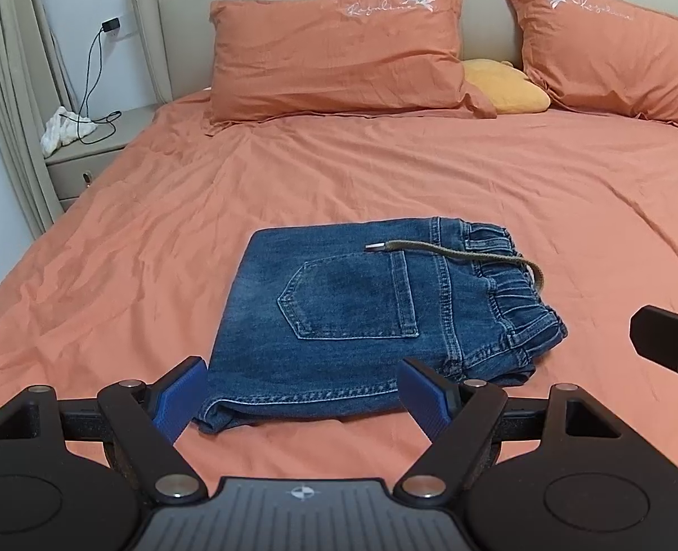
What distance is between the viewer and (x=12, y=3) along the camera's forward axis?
0.732 meters

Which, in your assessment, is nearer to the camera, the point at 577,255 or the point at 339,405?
the point at 339,405

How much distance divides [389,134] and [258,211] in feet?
1.105

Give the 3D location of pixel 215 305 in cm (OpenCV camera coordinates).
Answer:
(-14.6, 3.6, 47.3)

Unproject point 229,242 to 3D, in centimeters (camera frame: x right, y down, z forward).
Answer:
(-15.5, -4.6, 56.7)

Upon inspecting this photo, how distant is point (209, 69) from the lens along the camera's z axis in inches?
41.96

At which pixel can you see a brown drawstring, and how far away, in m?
(461, 255), 0.428 m

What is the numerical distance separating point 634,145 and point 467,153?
0.404 meters

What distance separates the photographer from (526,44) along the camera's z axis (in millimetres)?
855

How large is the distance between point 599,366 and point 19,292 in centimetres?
78.0

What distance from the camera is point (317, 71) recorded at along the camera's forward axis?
2.760ft

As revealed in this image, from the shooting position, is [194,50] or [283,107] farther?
[194,50]

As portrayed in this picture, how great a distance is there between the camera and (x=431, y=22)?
797 mm

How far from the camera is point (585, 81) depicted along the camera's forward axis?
775 millimetres

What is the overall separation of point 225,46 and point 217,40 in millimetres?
54

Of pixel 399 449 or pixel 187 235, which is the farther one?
pixel 187 235

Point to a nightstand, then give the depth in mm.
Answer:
[86, 158], 1049 mm

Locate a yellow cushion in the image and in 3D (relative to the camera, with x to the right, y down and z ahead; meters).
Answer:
(503, 93), at (0.385, -0.410, 0.828)

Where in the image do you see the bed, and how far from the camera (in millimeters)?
(525, 203), 572 millimeters

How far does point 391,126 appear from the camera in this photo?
81.4cm

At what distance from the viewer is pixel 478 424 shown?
0.081 m
